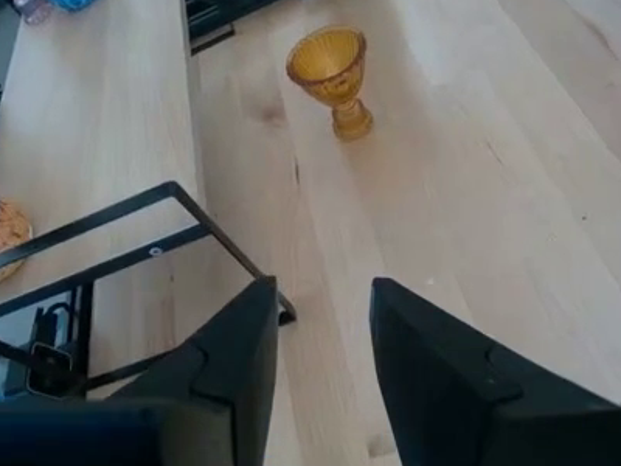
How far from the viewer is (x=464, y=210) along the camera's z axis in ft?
1.322

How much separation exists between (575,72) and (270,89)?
11.63 inches

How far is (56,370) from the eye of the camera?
41.6 centimetres

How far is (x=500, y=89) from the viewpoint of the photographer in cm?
44.9

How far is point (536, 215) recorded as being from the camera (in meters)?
0.382

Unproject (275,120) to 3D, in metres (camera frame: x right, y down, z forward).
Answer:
(-0.037, -0.119, 0.527)

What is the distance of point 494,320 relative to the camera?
1.166 feet

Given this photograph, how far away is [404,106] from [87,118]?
282mm

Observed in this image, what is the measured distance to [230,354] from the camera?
7.0cm

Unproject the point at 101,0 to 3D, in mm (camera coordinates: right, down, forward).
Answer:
(-209, -232, 481)

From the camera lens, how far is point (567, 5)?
18.53 inches

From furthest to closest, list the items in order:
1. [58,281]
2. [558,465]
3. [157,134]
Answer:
1. [157,134]
2. [58,281]
3. [558,465]

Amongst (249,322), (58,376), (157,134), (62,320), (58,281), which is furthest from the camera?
(62,320)

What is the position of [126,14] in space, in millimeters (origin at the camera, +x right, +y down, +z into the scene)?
(-171, -202, 448)

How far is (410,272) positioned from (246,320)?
323mm

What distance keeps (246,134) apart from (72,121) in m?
0.187

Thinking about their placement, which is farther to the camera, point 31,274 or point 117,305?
point 117,305

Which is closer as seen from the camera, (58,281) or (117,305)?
(58,281)

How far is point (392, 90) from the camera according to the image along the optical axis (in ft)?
1.613

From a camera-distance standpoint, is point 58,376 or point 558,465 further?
point 58,376

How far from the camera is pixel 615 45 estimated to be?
1.415 feet

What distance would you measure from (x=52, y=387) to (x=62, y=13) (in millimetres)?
370

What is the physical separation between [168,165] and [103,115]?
10.0cm
